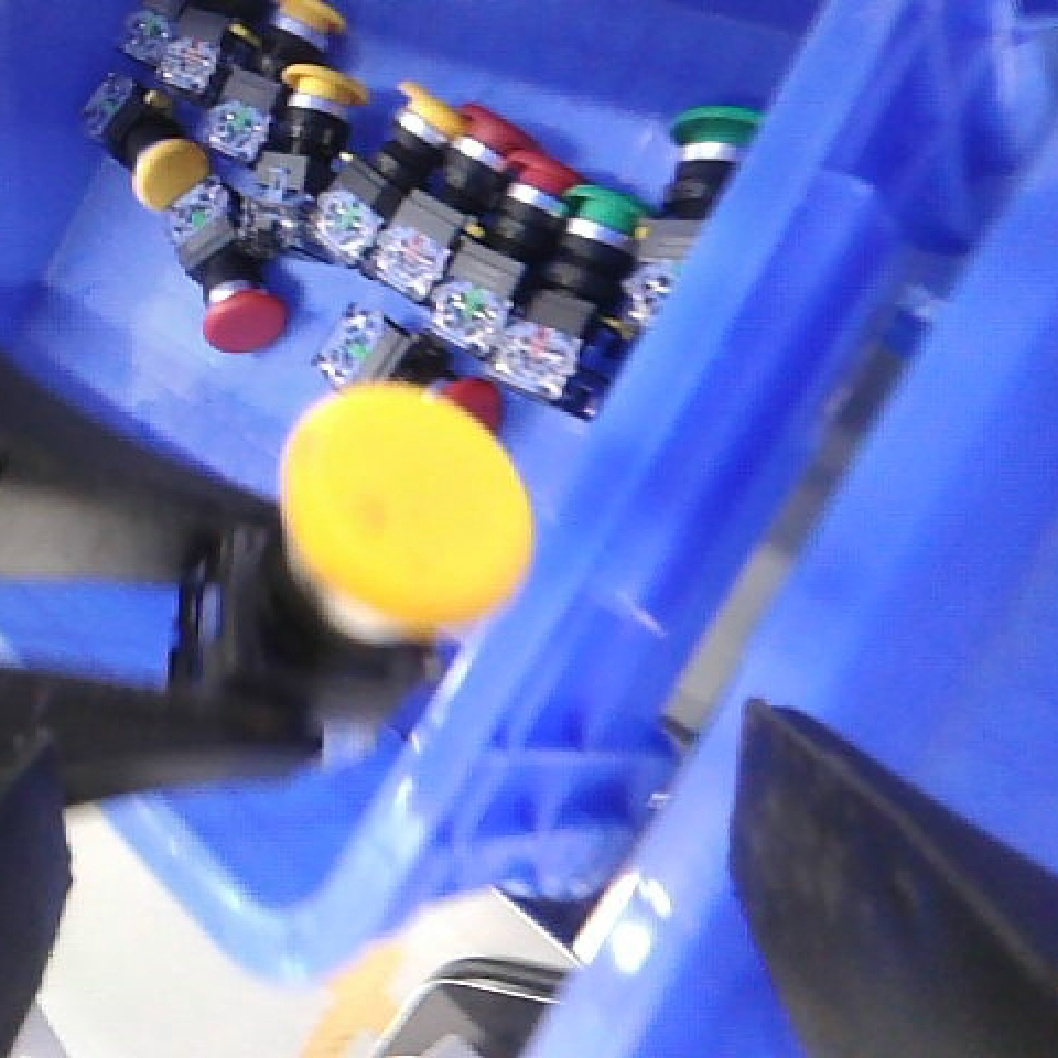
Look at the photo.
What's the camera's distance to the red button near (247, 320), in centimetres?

47.5

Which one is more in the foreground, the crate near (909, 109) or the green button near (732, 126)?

crate

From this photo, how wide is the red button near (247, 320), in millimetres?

27

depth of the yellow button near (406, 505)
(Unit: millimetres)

142

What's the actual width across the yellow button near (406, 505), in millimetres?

36

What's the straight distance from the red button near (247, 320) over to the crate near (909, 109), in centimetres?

28.9

